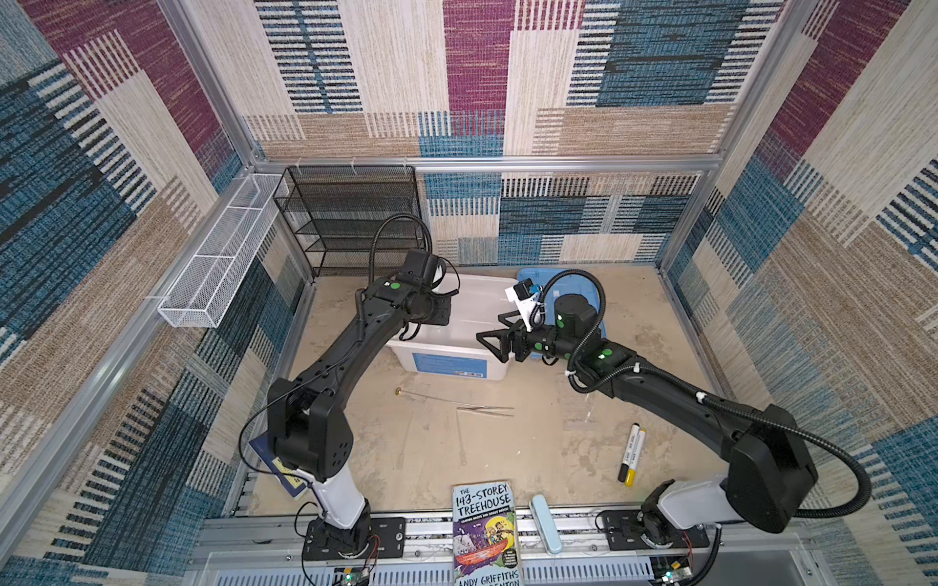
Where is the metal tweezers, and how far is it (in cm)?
(478, 408), 91.9 cm
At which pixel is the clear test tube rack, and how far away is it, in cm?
(578, 415), 89.4 cm
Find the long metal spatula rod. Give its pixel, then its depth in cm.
(398, 391), 94.8 cm
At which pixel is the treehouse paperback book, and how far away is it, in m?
(486, 538), 0.718 m
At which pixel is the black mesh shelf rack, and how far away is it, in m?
(354, 220), 1.123 m
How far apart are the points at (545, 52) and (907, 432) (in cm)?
92.5
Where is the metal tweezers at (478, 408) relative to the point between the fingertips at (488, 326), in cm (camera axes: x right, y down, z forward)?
-1.8, 21.2, 14.6
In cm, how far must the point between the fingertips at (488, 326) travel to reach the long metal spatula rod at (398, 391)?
33.3
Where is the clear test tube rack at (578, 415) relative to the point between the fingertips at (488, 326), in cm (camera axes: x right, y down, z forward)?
22.3, 22.2, 12.1
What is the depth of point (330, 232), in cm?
115.9
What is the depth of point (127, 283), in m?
0.609
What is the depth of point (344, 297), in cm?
115.6
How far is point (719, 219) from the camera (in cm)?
100.6
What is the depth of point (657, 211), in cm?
113.7
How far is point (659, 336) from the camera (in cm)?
106.7
